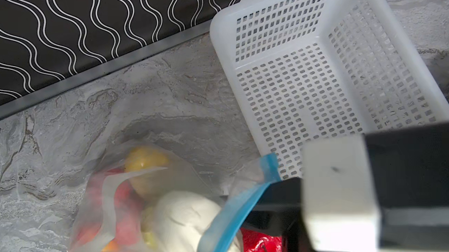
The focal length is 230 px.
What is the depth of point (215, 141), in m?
0.407
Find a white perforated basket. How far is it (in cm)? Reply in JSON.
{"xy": [327, 72], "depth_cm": 43.4}
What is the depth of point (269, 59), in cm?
43.2
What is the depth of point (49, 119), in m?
0.403
